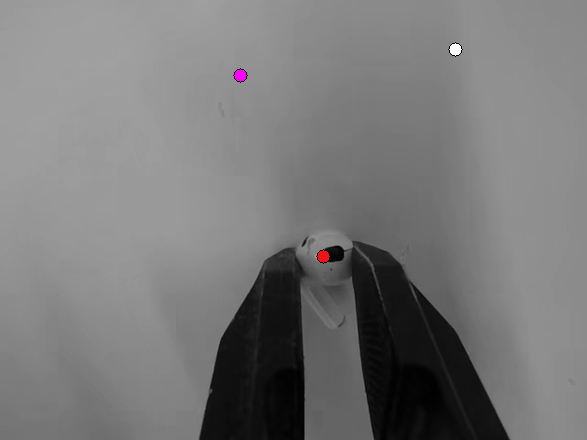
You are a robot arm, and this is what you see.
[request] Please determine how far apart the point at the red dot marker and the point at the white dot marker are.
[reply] Approximately 6.7 cm.
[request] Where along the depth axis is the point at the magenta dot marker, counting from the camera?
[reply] Approximately 9.3 cm.
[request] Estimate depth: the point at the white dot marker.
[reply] Approximately 9.5 cm.
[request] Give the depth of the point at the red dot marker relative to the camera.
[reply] Approximately 9.2 cm.
